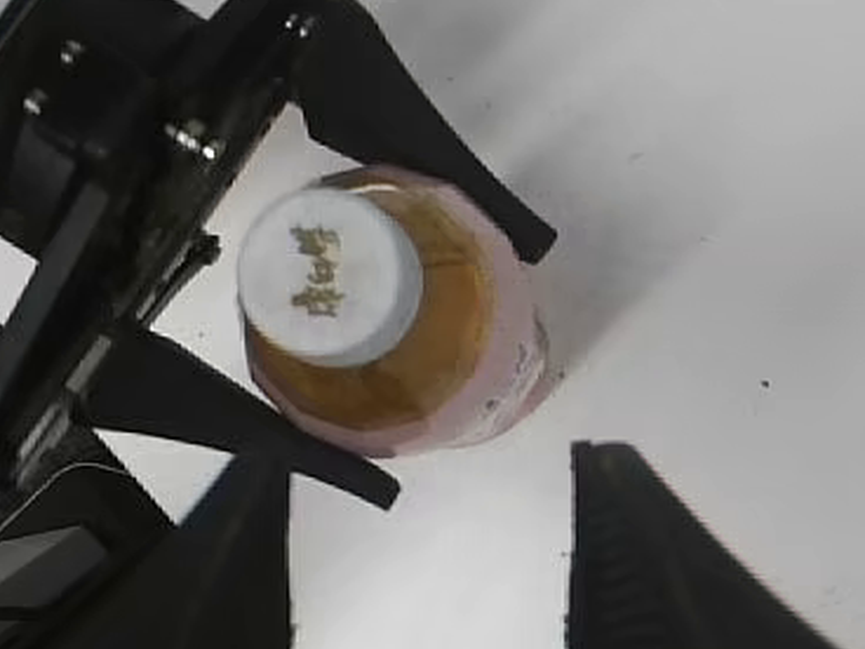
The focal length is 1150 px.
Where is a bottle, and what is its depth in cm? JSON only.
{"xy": [393, 330], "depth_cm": 20.1}
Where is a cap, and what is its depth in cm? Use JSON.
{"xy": [330, 269], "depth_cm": 19.4}
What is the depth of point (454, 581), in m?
0.398
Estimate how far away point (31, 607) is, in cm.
85.9
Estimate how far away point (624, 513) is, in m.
0.101
